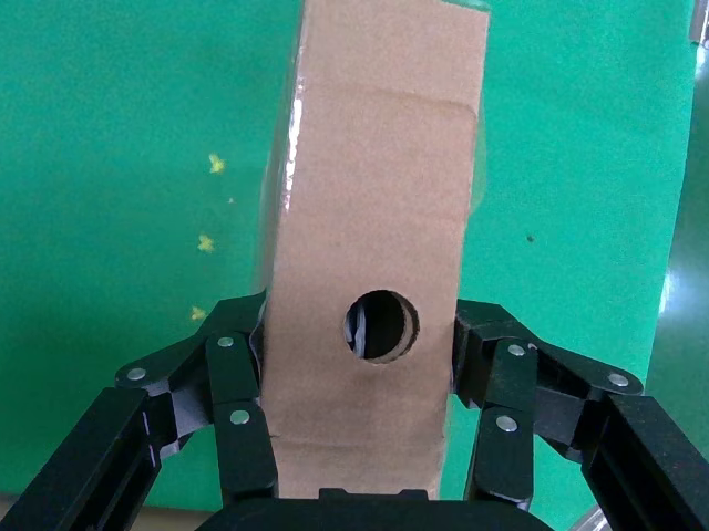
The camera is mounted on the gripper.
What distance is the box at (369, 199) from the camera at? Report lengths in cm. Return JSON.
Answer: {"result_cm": 12.5}
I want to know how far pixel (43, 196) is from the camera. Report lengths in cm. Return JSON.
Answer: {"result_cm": 34.1}
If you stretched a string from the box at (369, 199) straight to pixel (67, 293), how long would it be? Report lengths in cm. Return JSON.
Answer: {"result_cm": 30.9}
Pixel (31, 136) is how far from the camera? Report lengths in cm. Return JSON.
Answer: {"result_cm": 34.0}
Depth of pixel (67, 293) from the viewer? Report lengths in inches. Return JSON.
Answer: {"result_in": 13.4}
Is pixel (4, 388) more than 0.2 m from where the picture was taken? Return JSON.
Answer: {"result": true}
